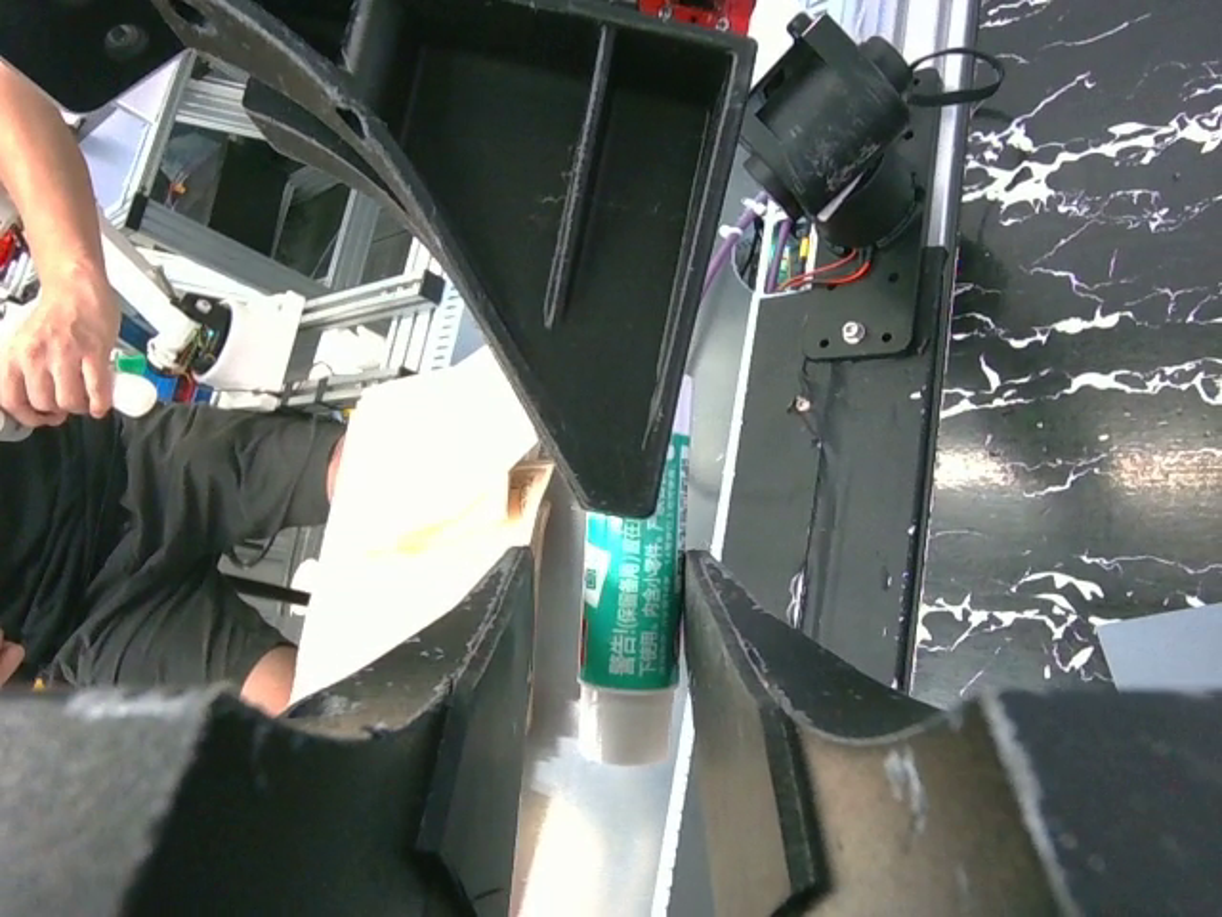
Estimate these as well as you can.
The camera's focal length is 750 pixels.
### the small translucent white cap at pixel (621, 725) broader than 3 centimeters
no

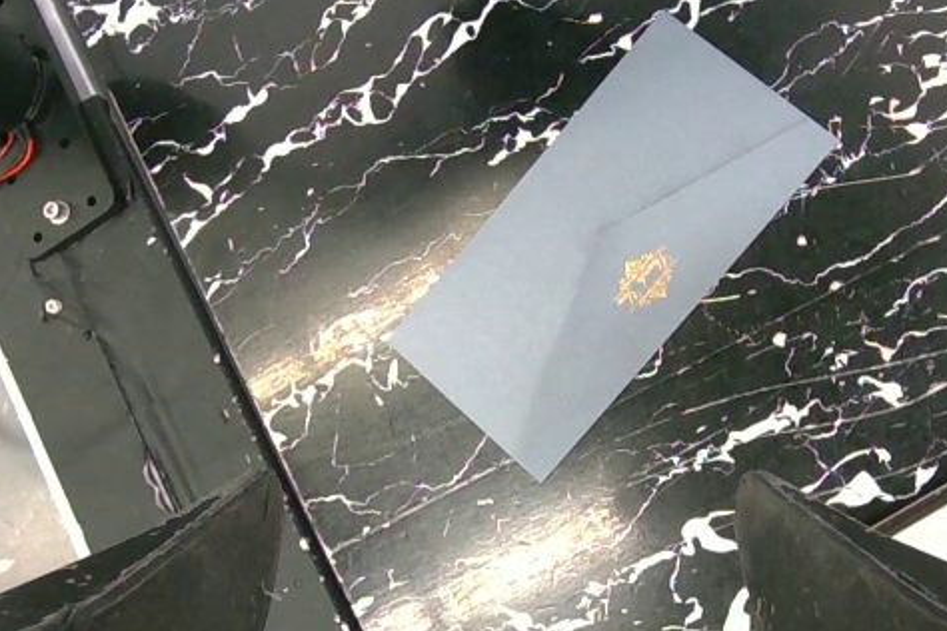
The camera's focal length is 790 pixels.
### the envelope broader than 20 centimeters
no

